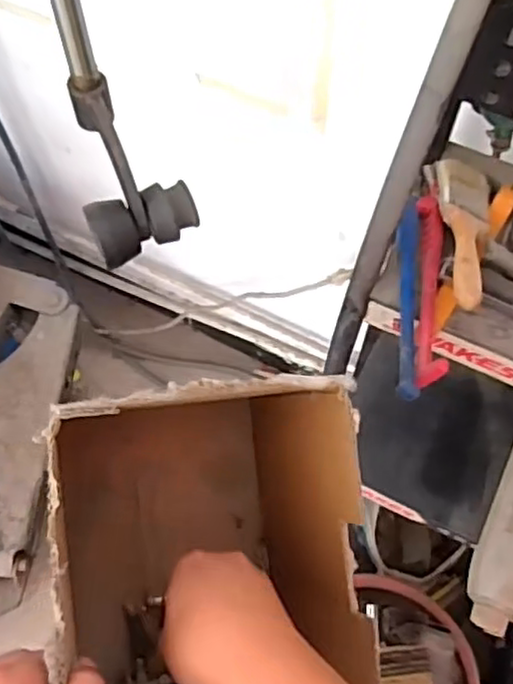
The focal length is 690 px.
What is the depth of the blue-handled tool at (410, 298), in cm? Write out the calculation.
Edge pixels: (408, 201), (407, 400)
Actual span across the line of sight ≈ 18.0 cm
Apparent span = √((408 - 407)² + (400 - 201)²) = 199 px
Depth = focal length · actual span / apparent span = 690 · 18.0 / 199 = 62.4 cm
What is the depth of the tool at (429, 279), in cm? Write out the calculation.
Edge pixels: (433, 196), (432, 383)
Actual span across the line of sight ≈ 16.9 cm
Apparent span = √((433 - 432)² + (383 - 196)²) = 187 px
Depth = focal length · actual span / apparent span = 690 · 16.9 / 187 = 62.4 cm
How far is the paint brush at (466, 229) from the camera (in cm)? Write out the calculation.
Edge pixels: (454, 159), (472, 311)
Actual span across the line of sight ≈ 14.0 cm
Apparent span = √((472 - 454)² + (311 - 159)²) = 153 px
Depth = focal length · actual span / apparent span = 690 · 14.0 / 153 = 63.1 cm
